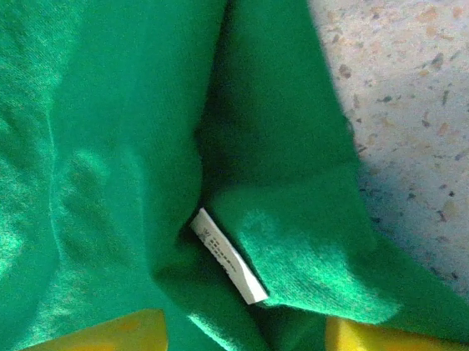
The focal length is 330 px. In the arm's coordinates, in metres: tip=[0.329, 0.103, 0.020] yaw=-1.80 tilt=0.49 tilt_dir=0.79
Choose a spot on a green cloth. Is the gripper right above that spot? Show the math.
Green cloth: at (127, 116)
Where the gripper would land: (245, 324)
Error right in the image ≈ -0.033 m
Error up in the image ≈ 0.058 m
Image right, in the arm's axes = (cos(yaw), sin(yaw)) = (cos(-1.80), sin(-1.80)) = (-0.227, -0.974)
Image up, in the arm's axes = (-sin(yaw), cos(yaw)) = (0.974, -0.227)
Move = error right × image right + error up × image up = -0.033 × (-0.227, -0.974) + 0.058 × (0.974, -0.227) = (0.064, 0.019) m
Goal = tip + move = (0.329, 0.103) + (0.064, 0.019) = (0.393, 0.122) m
Distance to move = √(0.064² + 0.019²) = 0.067 m
Lined up (within 0.02 m)? 0.067 ≥ 0.02, so no
